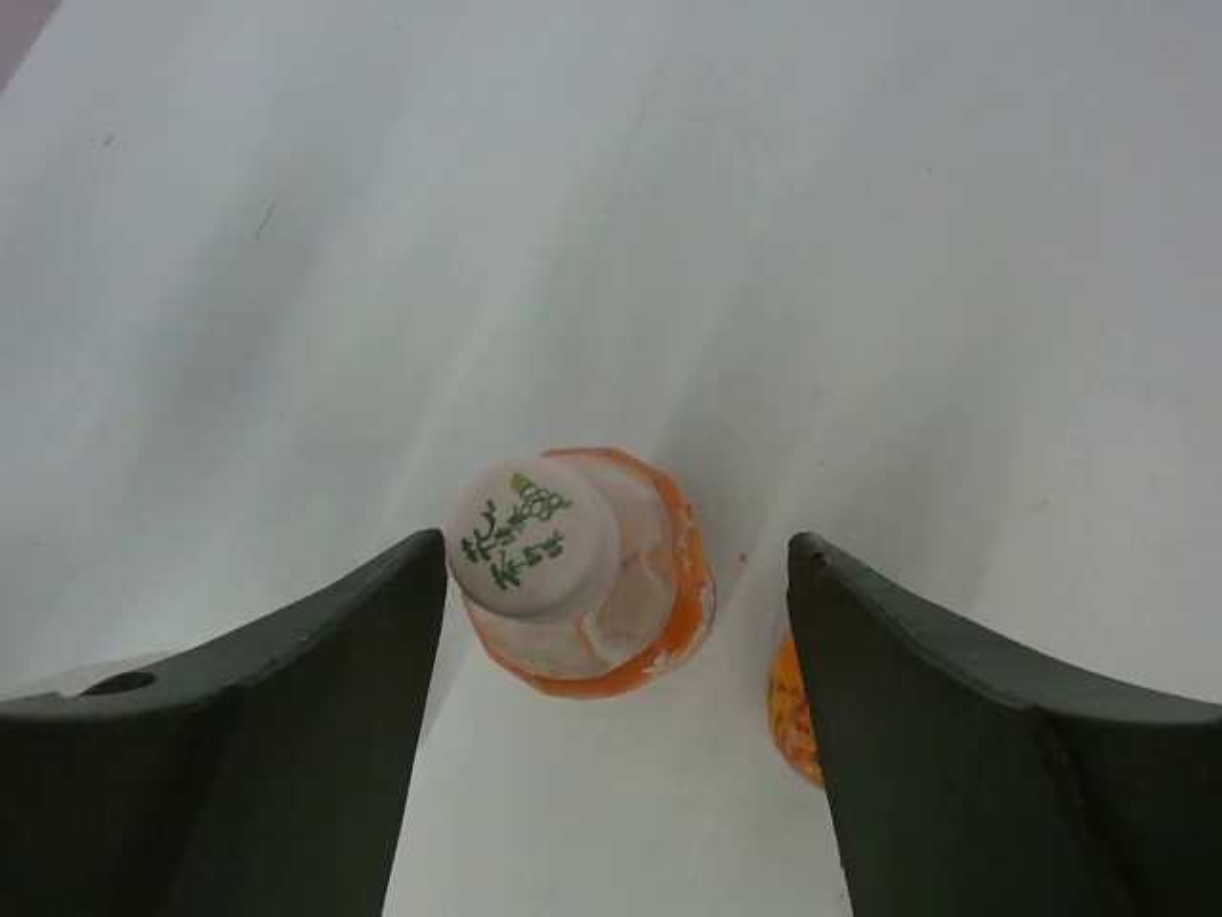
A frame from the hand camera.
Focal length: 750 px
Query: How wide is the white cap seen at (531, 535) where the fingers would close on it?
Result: The white cap seen at (531, 535): about 3.1 centimeters.
